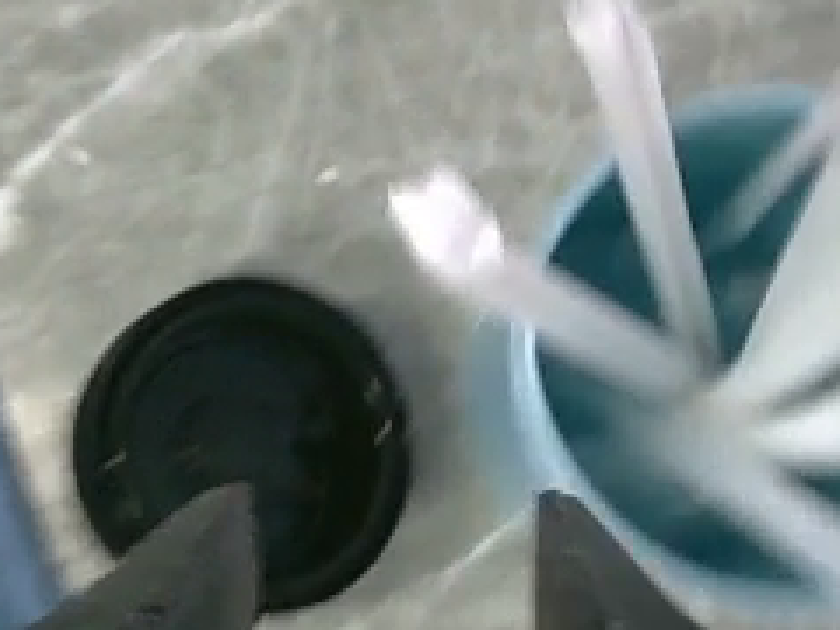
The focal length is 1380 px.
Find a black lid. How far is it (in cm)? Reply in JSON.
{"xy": [250, 383], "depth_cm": 37.7}
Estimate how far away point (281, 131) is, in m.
0.429
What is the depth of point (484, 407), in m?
0.415
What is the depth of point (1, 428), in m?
0.414
